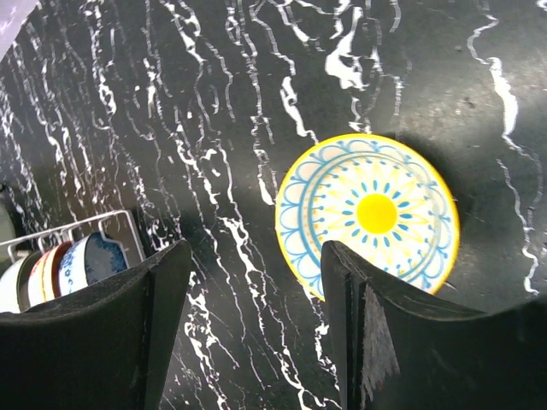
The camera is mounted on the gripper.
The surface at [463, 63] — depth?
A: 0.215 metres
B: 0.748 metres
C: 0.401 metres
A
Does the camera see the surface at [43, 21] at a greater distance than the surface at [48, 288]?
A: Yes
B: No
A
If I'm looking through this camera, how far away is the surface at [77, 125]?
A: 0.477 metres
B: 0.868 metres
A
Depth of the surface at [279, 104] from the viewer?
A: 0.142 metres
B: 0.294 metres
B
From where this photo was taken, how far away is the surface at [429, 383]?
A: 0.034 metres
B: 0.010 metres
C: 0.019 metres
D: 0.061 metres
D
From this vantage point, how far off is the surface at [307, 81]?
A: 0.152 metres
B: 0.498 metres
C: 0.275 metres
C
